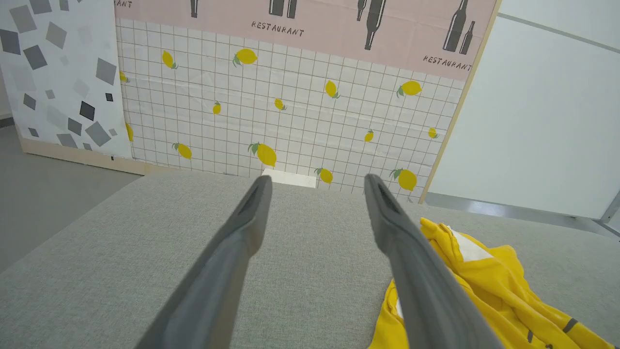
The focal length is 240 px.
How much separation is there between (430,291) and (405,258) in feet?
0.04

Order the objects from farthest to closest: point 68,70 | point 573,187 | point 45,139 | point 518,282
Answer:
point 573,187, point 45,139, point 68,70, point 518,282

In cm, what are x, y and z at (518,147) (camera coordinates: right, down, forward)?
(100.1, -8.8, 109.6)

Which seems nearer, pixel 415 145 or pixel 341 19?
pixel 341 19

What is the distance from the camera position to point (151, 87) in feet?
2.91

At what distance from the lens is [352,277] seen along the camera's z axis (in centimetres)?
27.4

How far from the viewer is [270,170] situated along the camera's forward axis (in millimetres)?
987

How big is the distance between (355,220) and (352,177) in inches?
24.48

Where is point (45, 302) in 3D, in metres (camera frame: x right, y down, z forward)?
(-0.245, 0.129, 0.206)

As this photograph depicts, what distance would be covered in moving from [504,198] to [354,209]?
48.72 inches

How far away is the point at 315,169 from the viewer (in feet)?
3.25

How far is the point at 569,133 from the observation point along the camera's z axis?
105.5 centimetres

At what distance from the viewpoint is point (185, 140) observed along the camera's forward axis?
96.9cm

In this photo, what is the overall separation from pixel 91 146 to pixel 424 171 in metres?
1.41

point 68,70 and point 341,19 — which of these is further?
point 68,70

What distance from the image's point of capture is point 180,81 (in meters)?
0.87

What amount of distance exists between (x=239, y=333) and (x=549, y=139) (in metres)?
1.50

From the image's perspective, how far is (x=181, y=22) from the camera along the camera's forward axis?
2.593 ft

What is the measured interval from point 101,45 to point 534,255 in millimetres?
1326

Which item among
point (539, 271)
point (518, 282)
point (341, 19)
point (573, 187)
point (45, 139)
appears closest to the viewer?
point (518, 282)

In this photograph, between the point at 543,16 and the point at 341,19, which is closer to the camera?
the point at 341,19

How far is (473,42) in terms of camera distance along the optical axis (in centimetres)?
77.4

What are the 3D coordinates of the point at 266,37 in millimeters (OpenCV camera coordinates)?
(-139, -433, 799)
